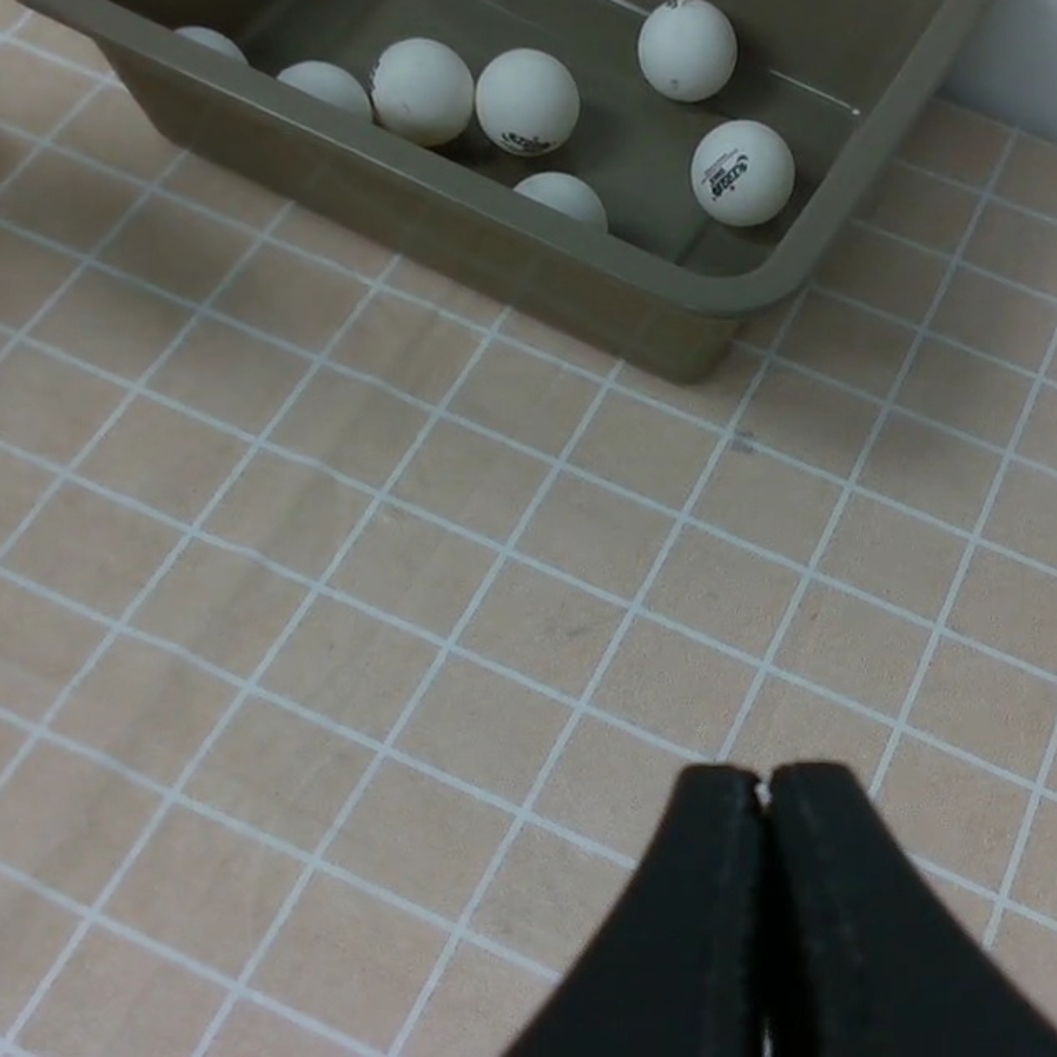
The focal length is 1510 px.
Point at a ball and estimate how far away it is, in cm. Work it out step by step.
Pixel: (418, 77)
Edge pixels: (374, 66), (471, 114)
Size in pixels = √((471 − 374)² + (114 − 66)²) = 108 px
True size ≈ 4.0 cm
Distance = focal length × true size / size in pixels = 1510 × 4.0 / 108 = 55.9 cm
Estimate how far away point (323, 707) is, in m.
0.475
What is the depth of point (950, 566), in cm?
52.5
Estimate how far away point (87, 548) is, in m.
0.496
